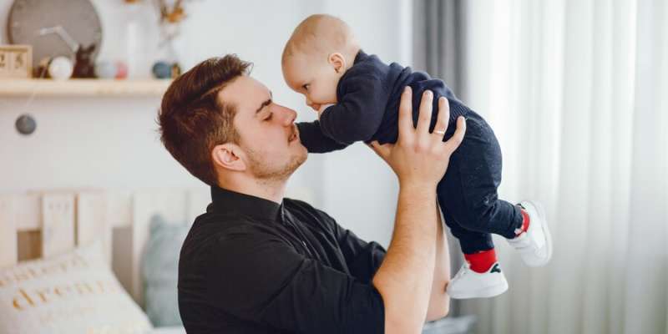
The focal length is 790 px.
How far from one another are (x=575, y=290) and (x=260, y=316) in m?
1.68

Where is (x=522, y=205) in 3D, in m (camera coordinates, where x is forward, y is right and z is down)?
(1.80, 0.43, 0.09)

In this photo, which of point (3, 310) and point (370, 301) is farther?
point (3, 310)

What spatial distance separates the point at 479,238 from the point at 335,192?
79.0 inches

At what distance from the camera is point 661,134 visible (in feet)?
8.07

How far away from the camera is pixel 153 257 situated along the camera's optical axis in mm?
3244

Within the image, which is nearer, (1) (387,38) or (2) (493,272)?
(2) (493,272)

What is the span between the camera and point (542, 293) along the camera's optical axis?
9.63ft

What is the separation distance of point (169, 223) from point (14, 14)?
1042mm

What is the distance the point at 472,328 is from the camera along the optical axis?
3.24 meters

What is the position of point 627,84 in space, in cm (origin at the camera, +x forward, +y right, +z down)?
(256, 95, -27)

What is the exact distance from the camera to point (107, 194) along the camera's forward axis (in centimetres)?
328

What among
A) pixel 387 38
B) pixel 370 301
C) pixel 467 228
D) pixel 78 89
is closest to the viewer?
pixel 370 301

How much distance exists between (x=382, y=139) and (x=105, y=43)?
2126 millimetres

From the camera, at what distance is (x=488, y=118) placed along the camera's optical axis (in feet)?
10.3

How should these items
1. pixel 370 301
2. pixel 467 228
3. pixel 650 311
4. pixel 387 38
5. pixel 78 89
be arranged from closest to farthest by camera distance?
pixel 370 301 < pixel 467 228 < pixel 650 311 < pixel 78 89 < pixel 387 38

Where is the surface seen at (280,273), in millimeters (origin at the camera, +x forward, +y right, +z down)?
(1408, -94, 190)

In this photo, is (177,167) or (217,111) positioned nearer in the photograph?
(217,111)

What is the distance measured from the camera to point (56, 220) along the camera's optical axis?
3.19 meters

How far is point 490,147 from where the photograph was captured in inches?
63.4

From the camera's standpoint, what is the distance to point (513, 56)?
9.99ft

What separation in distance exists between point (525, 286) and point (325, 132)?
1.72 m

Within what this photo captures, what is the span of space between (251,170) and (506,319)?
180cm
